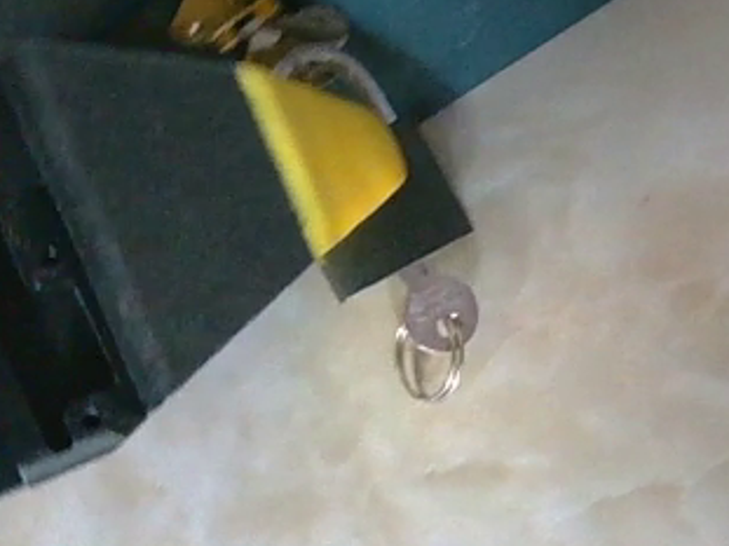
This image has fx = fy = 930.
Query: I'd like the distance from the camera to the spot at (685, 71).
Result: 19 centimetres
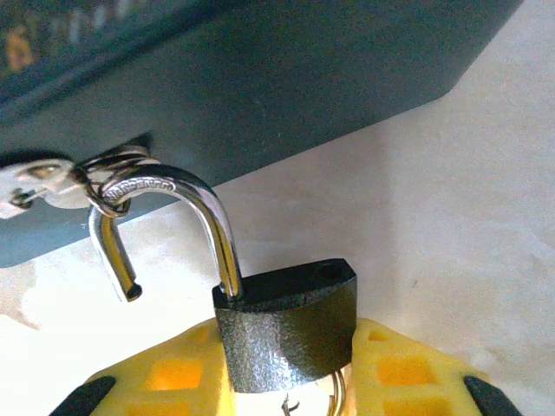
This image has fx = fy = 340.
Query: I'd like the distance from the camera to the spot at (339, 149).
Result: 10 centimetres
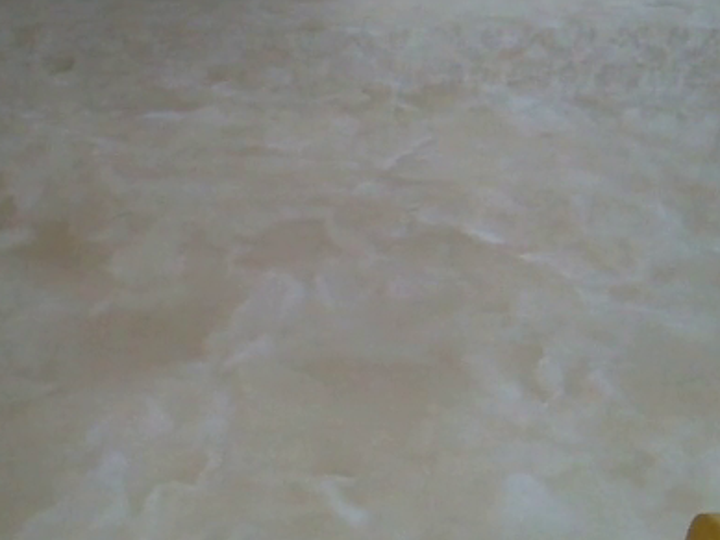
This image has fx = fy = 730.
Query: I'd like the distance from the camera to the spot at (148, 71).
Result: 35 centimetres
